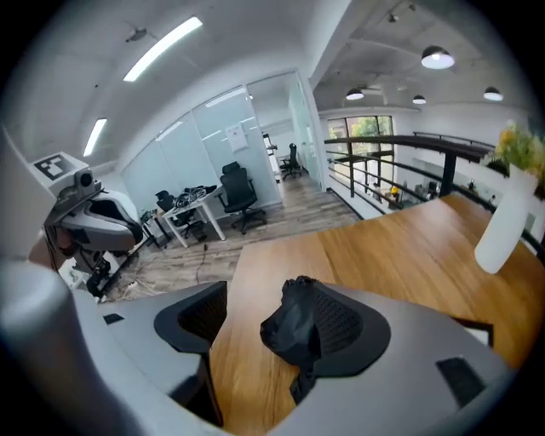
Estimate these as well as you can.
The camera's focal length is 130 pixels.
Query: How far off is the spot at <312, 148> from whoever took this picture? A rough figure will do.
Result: 228 cm.
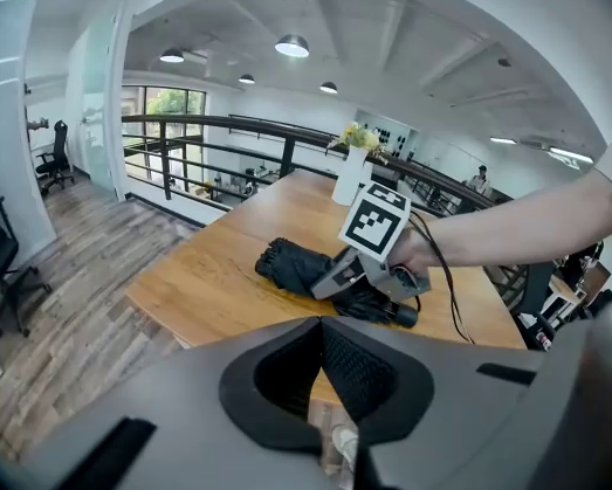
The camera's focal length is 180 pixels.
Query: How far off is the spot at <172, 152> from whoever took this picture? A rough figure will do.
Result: 484 cm.
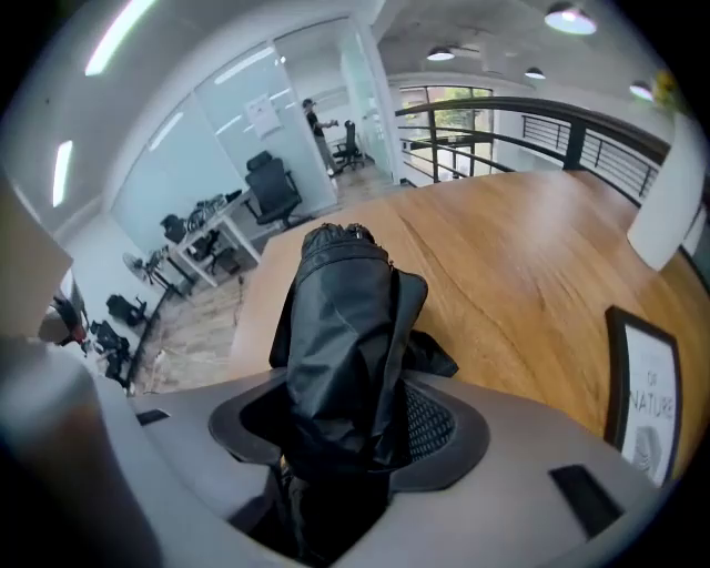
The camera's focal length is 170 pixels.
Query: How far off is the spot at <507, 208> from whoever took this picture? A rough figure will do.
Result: 19 cm.
